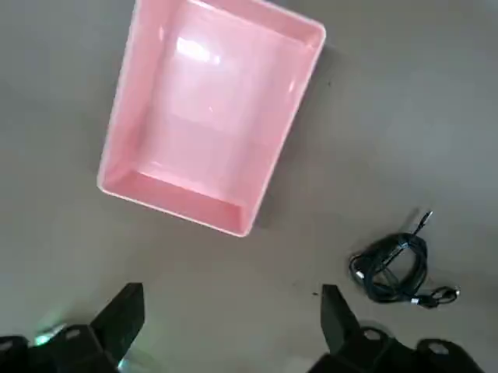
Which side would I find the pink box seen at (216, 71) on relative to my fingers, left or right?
That's left.
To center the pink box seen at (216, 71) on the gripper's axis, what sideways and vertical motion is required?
You'd move 53 mm to the left and 201 mm up.
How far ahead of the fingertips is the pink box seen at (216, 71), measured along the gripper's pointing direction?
Close to 362 mm.
